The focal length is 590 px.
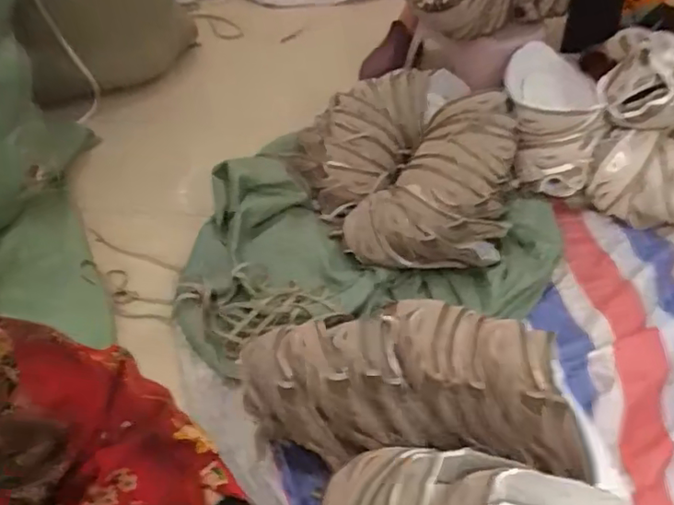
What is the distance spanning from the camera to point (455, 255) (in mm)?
941

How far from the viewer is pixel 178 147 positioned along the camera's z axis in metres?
1.24

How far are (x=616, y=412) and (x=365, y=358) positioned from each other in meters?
0.38

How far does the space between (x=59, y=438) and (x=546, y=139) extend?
3.047ft

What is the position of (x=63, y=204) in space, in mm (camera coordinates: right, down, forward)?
(-503, -89, 1077)

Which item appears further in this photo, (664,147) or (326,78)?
(326,78)

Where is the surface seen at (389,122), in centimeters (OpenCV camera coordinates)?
(9.6, -23.6, 106.4)

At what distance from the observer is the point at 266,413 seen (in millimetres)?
757

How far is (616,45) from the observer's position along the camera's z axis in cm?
108.0

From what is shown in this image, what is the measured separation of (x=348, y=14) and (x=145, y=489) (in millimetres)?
1419

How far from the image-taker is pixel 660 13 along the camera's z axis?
134.4 centimetres

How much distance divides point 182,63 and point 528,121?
2.685 ft

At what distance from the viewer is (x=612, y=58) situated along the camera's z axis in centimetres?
109.1

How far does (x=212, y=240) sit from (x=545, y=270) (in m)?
0.56

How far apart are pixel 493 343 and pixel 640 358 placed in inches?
12.88

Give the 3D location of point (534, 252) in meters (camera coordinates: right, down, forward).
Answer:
(0.331, -0.001, 0.982)

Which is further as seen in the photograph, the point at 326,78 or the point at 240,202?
the point at 326,78

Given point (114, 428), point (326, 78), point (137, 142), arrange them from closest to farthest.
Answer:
point (114, 428) < point (137, 142) < point (326, 78)

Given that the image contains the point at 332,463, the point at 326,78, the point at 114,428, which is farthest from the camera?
the point at 326,78

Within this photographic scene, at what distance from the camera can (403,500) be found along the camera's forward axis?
635 millimetres

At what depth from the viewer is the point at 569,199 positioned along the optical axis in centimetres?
110.5

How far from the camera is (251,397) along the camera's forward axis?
76.4 centimetres

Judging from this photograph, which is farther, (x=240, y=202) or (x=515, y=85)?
(x=515, y=85)
